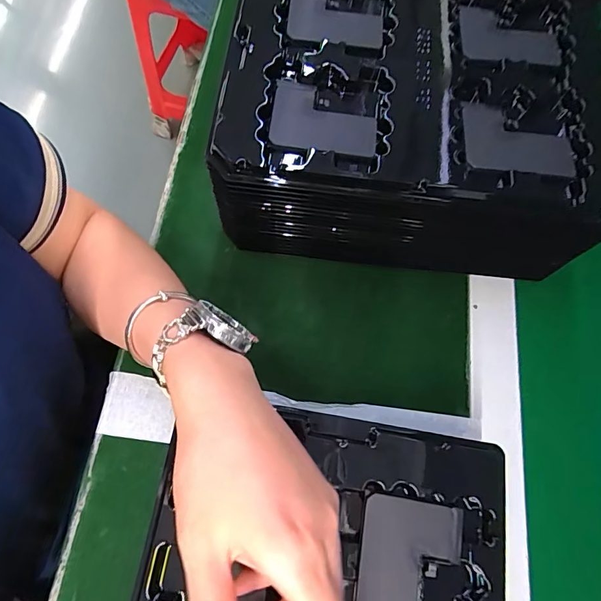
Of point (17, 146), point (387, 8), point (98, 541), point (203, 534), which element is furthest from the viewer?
point (387, 8)

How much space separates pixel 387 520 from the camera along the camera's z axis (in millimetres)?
267

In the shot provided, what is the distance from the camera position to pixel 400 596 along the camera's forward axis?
0.256 meters

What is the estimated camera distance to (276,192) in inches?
12.01

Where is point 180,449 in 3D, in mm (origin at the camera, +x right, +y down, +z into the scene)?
(-60, 74, 208)

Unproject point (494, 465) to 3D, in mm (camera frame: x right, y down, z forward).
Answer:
(121, 104, 272)

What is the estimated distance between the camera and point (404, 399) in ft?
1.163

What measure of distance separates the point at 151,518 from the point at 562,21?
0.506 metres

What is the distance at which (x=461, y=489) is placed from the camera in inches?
10.52

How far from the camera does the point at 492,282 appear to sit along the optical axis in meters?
0.393

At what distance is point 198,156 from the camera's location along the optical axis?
1.296 feet

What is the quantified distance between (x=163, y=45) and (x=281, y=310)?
133.5 cm

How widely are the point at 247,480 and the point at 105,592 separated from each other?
0.200 m

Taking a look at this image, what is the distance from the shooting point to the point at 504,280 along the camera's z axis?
1.290 feet

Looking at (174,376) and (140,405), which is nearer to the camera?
(174,376)

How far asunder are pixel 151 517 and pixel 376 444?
18.0 cm

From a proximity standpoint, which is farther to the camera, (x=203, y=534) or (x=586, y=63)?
(x=586, y=63)

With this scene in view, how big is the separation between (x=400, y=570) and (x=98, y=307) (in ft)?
0.872

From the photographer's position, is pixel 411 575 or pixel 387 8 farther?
pixel 387 8

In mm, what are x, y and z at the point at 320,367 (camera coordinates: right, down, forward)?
(17, 57, 363)

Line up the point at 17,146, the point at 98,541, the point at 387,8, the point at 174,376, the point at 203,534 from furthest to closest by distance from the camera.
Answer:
1. the point at 387,8
2. the point at 98,541
3. the point at 17,146
4. the point at 174,376
5. the point at 203,534

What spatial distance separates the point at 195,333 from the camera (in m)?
0.249

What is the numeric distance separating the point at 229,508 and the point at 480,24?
0.394 meters
